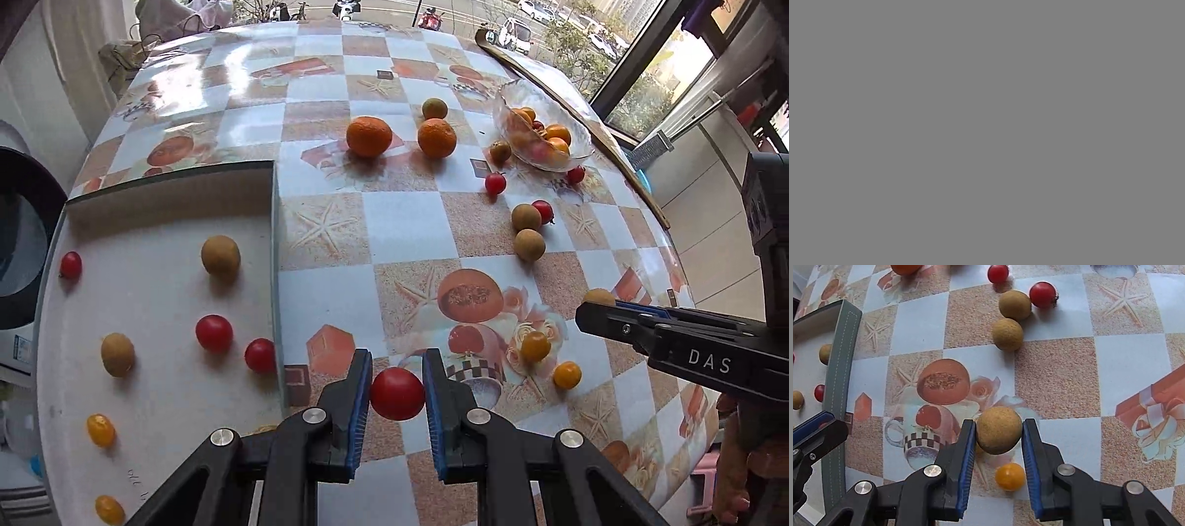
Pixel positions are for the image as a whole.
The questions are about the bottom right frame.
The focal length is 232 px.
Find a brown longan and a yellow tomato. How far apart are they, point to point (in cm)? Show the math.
Brown longan: pixel (998, 430), depth ≈ 11.1 cm
Yellow tomato: pixel (1010, 476), depth ≈ 15.0 cm
Offset across the image ≈ 4.6 cm
Depth offset = 15.0 - 11.1 = 3.9 cm
Straight-line distance = sqrt(offset across the image^2 + depth offset^2) = sqrt(4.6^2 + 3.9^2) = 6.0 cm
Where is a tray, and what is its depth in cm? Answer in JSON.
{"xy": [843, 353], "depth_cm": 22.7}
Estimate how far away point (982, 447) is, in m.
0.116
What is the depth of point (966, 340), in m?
0.203
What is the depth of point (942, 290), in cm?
22.7
